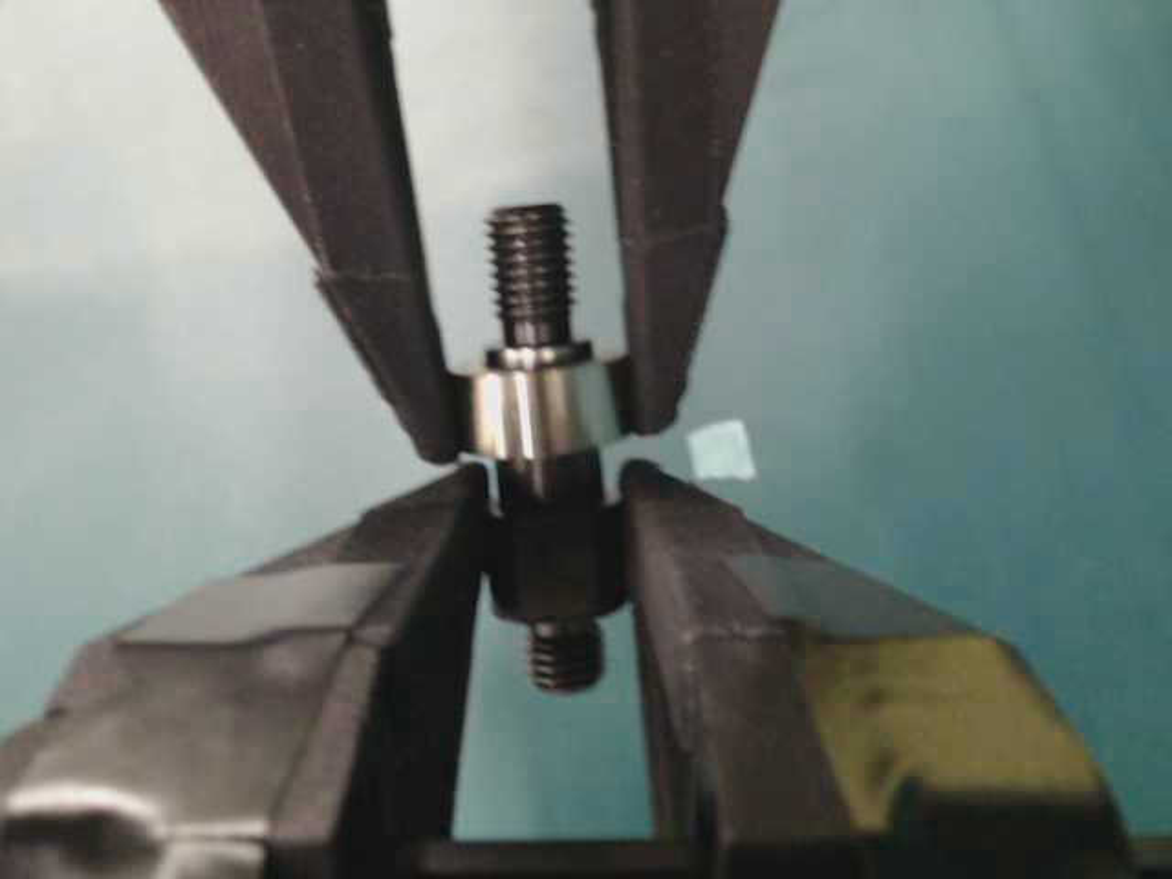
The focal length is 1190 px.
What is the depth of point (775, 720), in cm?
7.2
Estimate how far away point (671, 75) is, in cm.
11.0
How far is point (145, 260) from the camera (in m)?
0.285
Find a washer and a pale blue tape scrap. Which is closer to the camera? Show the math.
Washer: at (535, 412), depth: about 14.1 cm
Pale blue tape scrap: at (724, 449), depth: about 24.1 cm
Comparison: 14.1 < 24.1
Closer: washer
